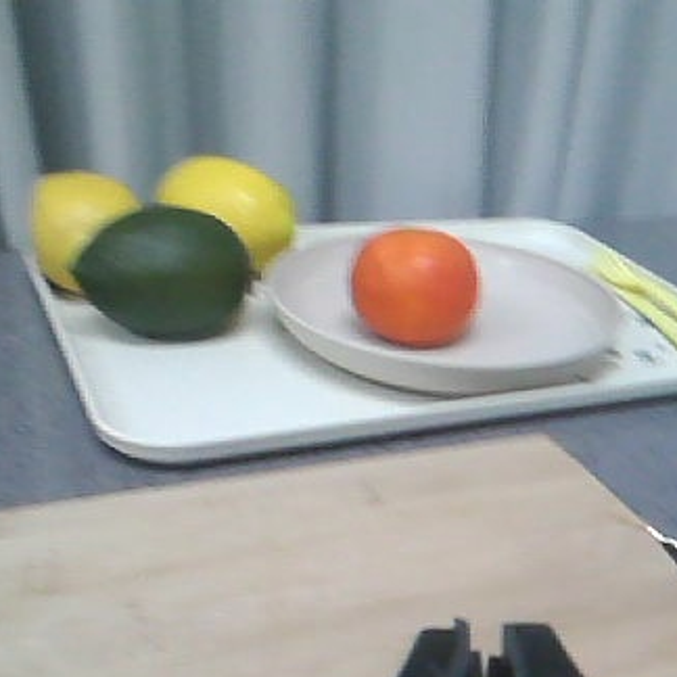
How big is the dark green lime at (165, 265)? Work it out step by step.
Actual size ≈ 6.8 cm
Endpoints: (133, 331), (193, 211)
Apparent size = √((193 − 133)² + (331 − 211)²) = 134 px
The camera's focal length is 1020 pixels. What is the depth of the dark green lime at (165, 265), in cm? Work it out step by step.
Depth = focal length × actual size ÷ apparent size = 1020 × 6.8 ÷ 134 = 51.8 cm
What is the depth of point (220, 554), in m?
0.362
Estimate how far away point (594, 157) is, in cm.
81.9
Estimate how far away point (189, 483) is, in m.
0.426
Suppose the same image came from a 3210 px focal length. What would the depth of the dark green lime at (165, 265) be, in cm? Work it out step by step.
Depth = focal length × actual size ÷ apparent size = 3210 × 6.8 ÷ 134 = 162.9 cm
